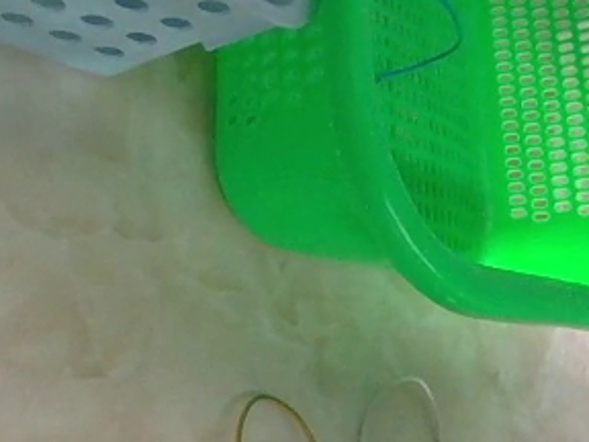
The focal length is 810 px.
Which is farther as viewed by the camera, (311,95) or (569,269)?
(569,269)

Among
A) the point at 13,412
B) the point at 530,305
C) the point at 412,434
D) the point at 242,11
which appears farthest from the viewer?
the point at 412,434

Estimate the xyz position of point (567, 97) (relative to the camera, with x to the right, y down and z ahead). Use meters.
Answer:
(0.150, -0.067, 0.425)

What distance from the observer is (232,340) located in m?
0.294

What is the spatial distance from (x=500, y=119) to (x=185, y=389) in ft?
0.826

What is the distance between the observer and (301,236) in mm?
280

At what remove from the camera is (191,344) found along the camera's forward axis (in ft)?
0.919

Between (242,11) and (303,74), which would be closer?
(242,11)

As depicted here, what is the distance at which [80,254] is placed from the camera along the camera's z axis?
0.837 ft

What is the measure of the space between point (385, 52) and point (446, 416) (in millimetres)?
175

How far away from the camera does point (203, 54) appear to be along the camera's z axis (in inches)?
12.04

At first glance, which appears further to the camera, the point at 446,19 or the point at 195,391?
the point at 446,19

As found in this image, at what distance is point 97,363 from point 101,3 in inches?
4.22

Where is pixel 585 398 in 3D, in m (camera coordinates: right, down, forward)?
(0.180, 0.109, 0.494)

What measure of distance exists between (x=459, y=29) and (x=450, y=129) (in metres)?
0.068

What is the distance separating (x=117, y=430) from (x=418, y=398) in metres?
0.156

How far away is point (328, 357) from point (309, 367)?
0.039 ft

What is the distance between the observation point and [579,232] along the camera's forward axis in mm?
406

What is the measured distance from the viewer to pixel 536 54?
0.440 meters

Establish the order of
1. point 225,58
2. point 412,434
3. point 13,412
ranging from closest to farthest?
point 13,412 < point 225,58 < point 412,434

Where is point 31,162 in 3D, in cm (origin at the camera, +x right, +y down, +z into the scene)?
(-7.7, -1.8, 24.8)

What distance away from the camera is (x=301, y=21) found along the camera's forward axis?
218 millimetres

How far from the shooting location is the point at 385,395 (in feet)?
1.148
